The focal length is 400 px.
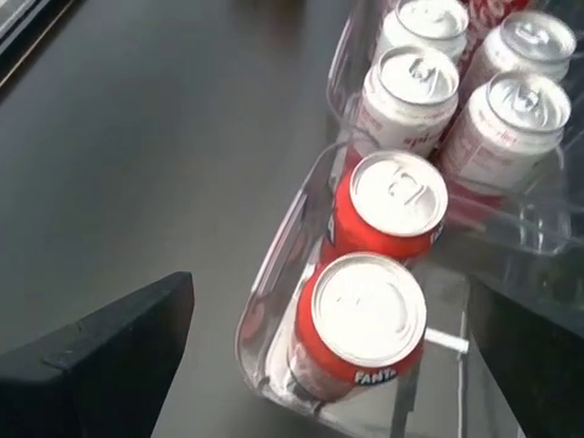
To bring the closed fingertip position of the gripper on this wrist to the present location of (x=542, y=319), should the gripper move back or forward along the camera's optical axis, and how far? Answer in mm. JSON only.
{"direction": "back", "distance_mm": 34}

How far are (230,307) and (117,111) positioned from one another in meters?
0.236

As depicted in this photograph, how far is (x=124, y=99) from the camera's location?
407 mm

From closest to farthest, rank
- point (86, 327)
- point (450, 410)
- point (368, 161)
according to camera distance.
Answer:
point (86, 327), point (368, 161), point (450, 410)

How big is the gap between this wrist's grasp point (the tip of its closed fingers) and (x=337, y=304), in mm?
83

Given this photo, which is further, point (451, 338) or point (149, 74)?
point (149, 74)

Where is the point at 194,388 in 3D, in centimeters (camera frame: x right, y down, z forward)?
(-7.1, 12.4, 28.6)

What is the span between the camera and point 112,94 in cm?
41.0

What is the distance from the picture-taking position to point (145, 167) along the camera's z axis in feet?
1.218

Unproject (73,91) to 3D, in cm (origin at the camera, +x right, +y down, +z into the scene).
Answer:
(-22.5, -13.1, 40.8)

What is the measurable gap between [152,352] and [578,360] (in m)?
0.081

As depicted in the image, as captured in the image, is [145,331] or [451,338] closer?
[145,331]

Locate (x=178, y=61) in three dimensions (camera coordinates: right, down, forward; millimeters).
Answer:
(-125, -173, 436)

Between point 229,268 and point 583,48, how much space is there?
1.373ft

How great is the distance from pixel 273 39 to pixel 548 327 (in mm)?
456

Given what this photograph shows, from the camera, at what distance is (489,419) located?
0.930ft

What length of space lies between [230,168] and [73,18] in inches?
11.06

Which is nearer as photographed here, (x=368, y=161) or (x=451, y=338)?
(x=368, y=161)

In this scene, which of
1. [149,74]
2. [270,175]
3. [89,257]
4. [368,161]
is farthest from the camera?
[149,74]

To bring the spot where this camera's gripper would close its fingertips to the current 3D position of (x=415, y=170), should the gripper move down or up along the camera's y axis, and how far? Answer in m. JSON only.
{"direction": "up", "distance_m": 0.048}

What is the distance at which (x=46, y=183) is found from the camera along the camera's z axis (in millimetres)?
358

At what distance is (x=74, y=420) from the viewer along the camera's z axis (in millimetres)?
61

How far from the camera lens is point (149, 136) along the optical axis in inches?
15.23

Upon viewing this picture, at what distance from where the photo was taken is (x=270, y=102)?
1.359 ft

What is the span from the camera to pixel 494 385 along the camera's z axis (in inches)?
11.60

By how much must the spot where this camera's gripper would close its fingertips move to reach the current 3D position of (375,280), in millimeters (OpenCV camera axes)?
(29, 10, 85)

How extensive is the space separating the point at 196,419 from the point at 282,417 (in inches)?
2.41
